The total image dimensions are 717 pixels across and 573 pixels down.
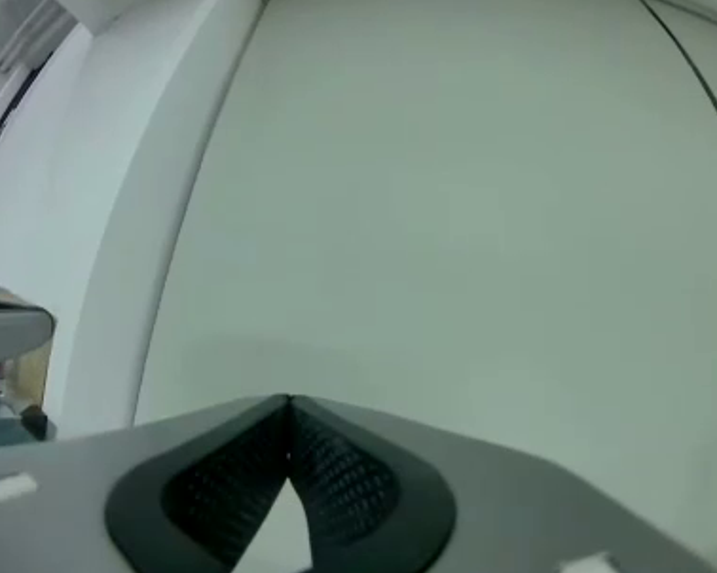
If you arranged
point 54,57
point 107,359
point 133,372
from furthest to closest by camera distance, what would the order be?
point 54,57, point 133,372, point 107,359

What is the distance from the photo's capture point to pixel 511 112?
60.9cm

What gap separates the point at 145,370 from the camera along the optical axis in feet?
1.903

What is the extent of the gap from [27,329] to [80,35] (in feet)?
8.338

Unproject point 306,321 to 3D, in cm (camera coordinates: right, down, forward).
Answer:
(-10.2, 7.1, 56.6)

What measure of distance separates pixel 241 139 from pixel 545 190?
2.517ft

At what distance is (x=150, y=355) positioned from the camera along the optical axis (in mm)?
587

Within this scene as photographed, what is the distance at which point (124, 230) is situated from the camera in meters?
0.506

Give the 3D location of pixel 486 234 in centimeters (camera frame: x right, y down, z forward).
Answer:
(25.5, -9.8, 56.0)

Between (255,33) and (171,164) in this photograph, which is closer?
(171,164)

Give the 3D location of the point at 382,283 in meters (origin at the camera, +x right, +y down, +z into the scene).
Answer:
(0.046, -0.005, 0.565)

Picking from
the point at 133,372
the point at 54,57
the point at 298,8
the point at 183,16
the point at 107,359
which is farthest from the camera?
the point at 54,57

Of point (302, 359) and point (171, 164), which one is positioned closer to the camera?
point (302, 359)

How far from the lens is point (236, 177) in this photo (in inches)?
26.35

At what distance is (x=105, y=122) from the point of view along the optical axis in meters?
0.580

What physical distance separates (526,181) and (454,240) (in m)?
0.216

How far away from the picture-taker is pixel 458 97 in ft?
2.084

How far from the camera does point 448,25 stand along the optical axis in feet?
2.290

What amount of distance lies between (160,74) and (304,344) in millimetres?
847

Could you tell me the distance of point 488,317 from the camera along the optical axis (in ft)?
1.733

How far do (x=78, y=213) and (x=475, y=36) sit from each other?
1.232 m

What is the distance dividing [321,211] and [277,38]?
77.0cm

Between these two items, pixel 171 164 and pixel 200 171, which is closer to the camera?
pixel 171 164
